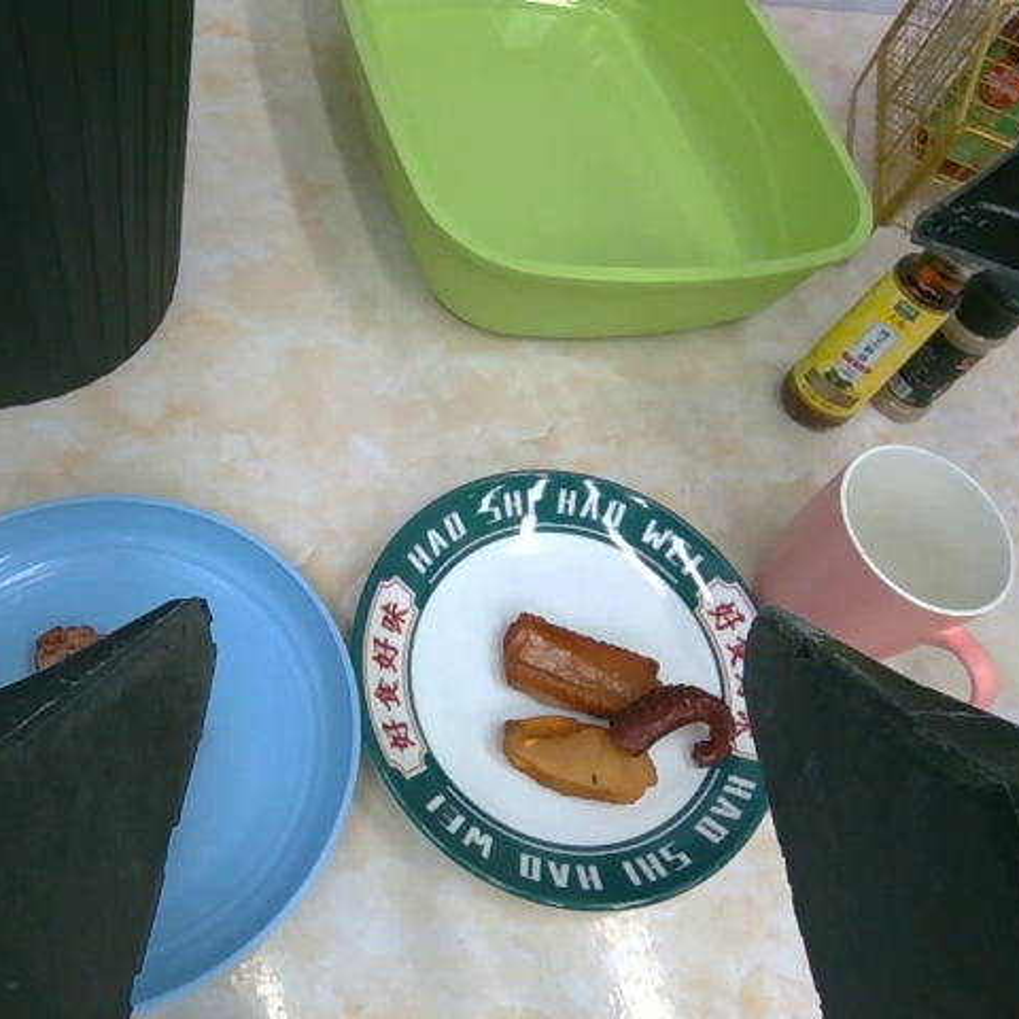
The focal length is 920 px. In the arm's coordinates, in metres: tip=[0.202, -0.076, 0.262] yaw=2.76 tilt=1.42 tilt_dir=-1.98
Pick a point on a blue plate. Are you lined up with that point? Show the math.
Blue plate: pixel (75, 561)
Spot straight below the gripper: (332, 883)
Error right in the picture ≈ -0.119 m
Error up in the picture ≈ 0.120 m
Picture right, in the arm's axes = (cos(yaw), sin(yaw)) = (cos(2.76), sin(2.76)) = (-0.928, 0.372)
Picture up, in the arm's axes = (-sin(yaw), cos(yaw)) = (-0.372, -0.928)
Move = error right × picture right + error up × picture up = -0.119 × (-0.928, 0.372) + 0.120 × (-0.372, -0.928) = (0.066, -0.156) m
Target = tip + move = (0.202, -0.076) + (0.066, -0.156) = (0.268, -0.232) m
Length of the move = √(0.066² + (-0.156)²) = 0.169 m
Lined up (within 0.02 m)? 0.169 ≥ 0.02, so no
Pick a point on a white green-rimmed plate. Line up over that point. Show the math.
White green-rimmed plate: pixel (544, 542)
Spot straight below the gripper: (332, 883)
Error right in the picture ≈ 0.088 m
Error up in the picture ≈ 0.158 m
Picture right, in the arm's axes = (cos(yaw), sin(yaw)) = (cos(2.76), sin(2.76)) = (-0.928, 0.372)
Picture up, in the arm's axes = (-sin(yaw), cos(yaw)) = (-0.372, -0.928)
Move = error right × picture right + error up × picture up = 0.088 × (-0.928, 0.372) + 0.158 × (-0.372, -0.928) = (-0.140, -0.114) m
Target = tip + move = (0.202, -0.076) + (-0.140, -0.114) = (0.062, -0.190) m
Length of the move = √((-0.140)² + (-0.114)²) = 0.181 m
Lined up already (within 0.02 m)? 0.181 ≥ 0.02, so no
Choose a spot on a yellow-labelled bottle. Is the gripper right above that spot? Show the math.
Yellow-labelled bottle: pixel (894, 317)
Spot straight below the gripper: (332, 883)
Error right in the picture ≈ 0.254 m
Error up in the picture ≈ 0.266 m
Picture right, in the arm's axes = (cos(yaw), sin(yaw)) = (cos(2.76), sin(2.76)) = (-0.928, 0.372)
Picture up, in the arm's axes = (-sin(yaw), cos(yaw)) = (-0.372, -0.928)
Move = error right × picture right + error up × picture up = 0.254 × (-0.928, 0.372) + 0.266 × (-0.372, -0.928) = (-0.335, -0.152) m
Target = tip + move = (0.202, -0.076) + (-0.335, -0.152) = (-0.133, -0.228) m
Length of the move = √((-0.335)² + (-0.152)²) = 0.368 m
Lined up (within 0.02 m)? 0.368 ≥ 0.02, so no
